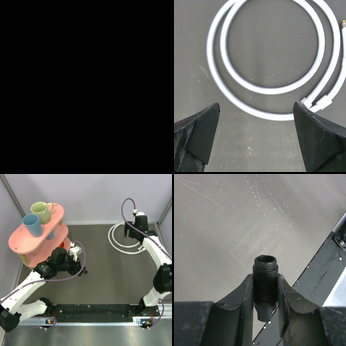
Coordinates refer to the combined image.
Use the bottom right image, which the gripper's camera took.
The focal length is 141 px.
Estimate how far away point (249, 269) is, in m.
0.344
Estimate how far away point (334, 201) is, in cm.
45.3
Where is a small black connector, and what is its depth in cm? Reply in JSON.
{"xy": [265, 278], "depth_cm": 12.3}
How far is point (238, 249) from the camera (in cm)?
33.4
